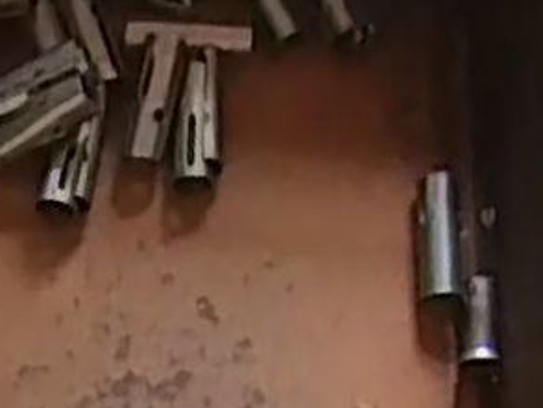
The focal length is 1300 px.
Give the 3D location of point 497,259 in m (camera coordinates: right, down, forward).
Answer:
(0.062, 0.015, 0.363)

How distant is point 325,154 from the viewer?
38.3cm

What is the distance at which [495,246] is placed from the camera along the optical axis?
366mm

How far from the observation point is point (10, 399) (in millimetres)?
336

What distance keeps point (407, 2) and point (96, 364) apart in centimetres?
15.2

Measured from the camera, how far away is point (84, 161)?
1.168 ft

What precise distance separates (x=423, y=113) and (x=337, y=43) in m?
0.033

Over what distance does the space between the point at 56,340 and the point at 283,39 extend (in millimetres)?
112

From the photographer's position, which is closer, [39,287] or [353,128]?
[39,287]

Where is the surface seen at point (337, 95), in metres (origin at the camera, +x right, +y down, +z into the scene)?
(0.019, -0.032, 0.391)

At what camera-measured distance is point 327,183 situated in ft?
1.242

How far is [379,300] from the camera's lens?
1.193 feet

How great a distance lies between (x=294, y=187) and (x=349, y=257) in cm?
2.6

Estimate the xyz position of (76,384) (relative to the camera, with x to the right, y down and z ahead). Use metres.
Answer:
(-0.051, 0.048, 0.340)

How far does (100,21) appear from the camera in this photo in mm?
378

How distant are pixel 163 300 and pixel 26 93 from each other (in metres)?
0.068

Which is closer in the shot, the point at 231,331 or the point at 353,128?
the point at 231,331

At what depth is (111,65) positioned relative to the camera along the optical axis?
1.215 feet

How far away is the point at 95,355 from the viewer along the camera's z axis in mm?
344

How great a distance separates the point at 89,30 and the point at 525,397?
159 mm
